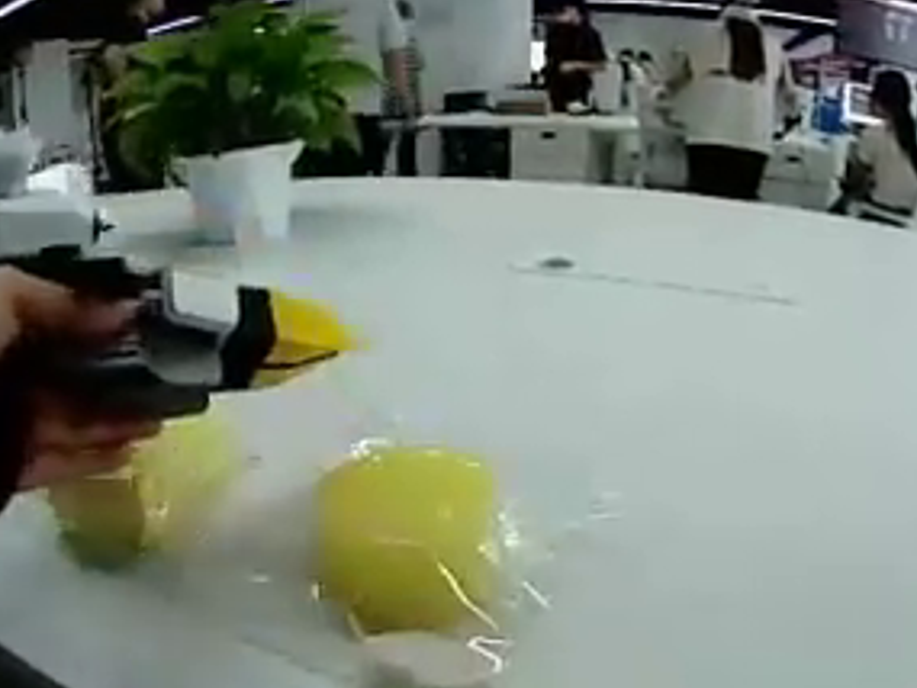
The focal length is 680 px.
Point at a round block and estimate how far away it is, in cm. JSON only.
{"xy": [410, 535], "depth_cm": 24.5}
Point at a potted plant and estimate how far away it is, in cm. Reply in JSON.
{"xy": [239, 101], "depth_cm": 67.6}
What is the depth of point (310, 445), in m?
0.37
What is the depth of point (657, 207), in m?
1.02
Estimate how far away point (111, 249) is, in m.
0.87
